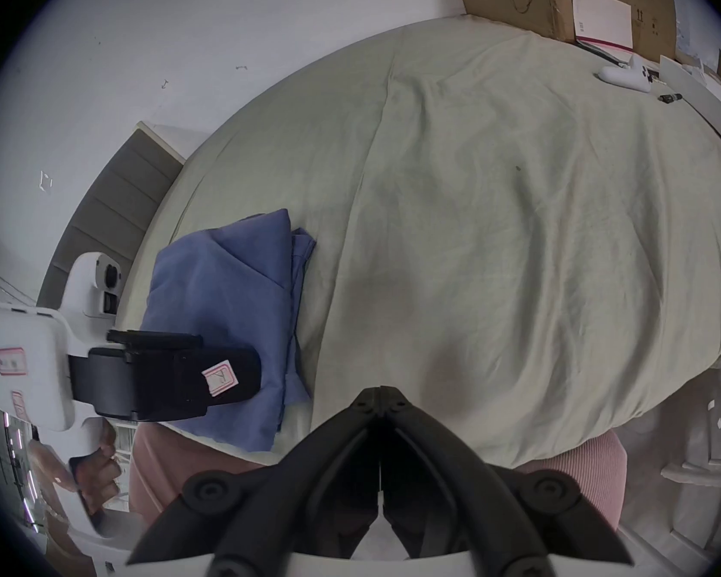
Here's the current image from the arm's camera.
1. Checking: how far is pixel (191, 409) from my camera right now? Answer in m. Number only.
0.108
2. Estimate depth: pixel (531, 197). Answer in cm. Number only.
13.3
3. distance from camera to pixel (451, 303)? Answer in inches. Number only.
5.3
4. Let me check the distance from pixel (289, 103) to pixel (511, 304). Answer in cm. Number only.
60.5
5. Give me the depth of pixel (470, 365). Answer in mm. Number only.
118
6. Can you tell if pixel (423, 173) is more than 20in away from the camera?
No.
